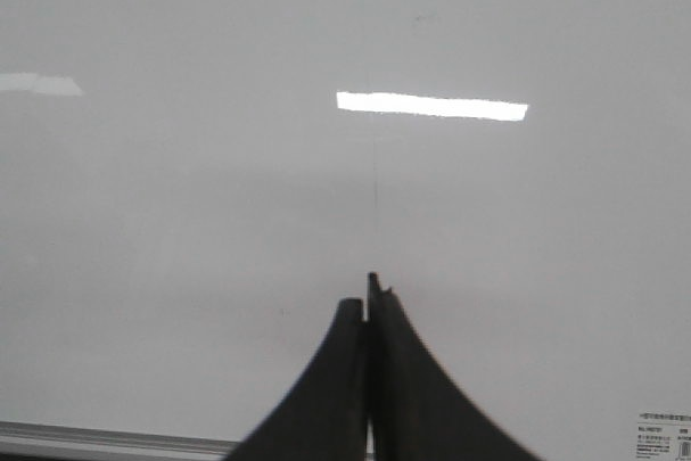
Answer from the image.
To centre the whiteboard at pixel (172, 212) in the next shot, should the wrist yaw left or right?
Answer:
left
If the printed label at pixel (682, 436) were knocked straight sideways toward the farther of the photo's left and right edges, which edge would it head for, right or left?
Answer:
left
